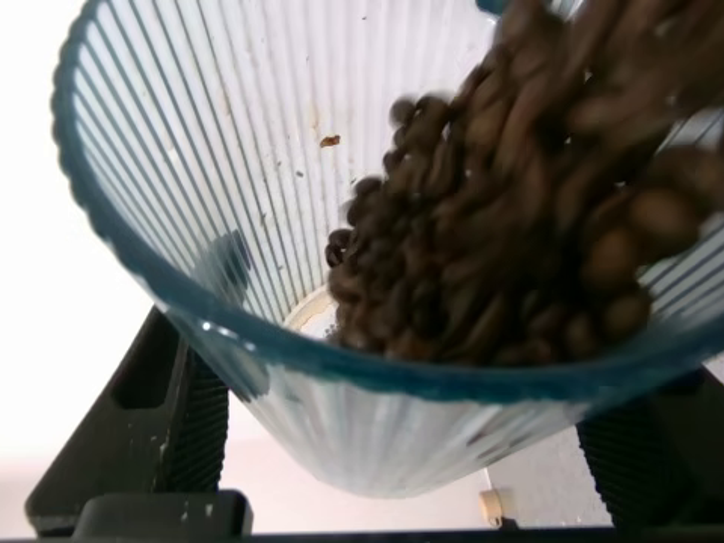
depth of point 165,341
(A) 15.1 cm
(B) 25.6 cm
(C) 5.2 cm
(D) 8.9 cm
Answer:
D
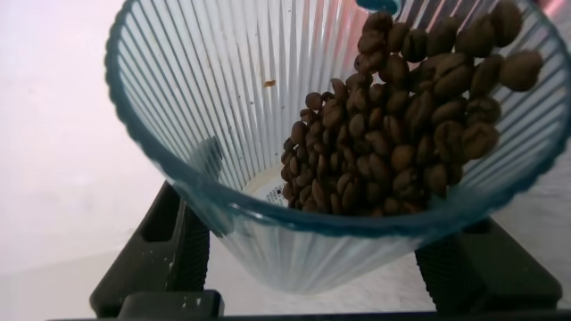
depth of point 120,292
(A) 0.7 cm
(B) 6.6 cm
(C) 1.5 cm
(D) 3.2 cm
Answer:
B
